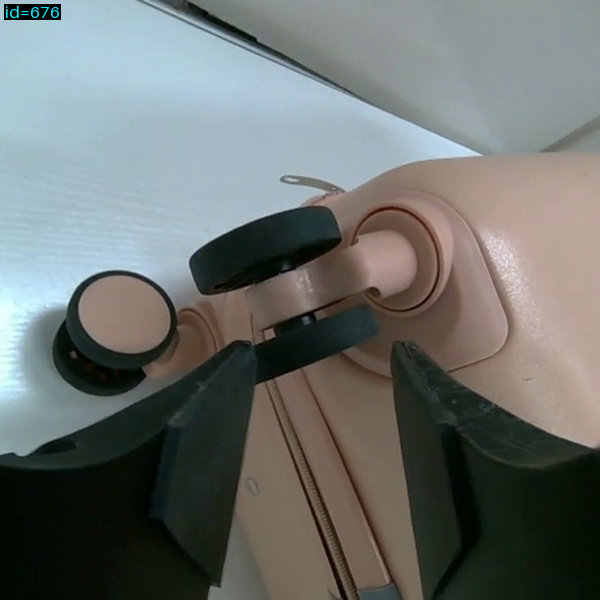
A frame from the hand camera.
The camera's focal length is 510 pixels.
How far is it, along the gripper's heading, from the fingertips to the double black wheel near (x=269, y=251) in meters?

about 0.033 meters

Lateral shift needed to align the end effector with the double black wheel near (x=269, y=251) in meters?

0.017 meters left

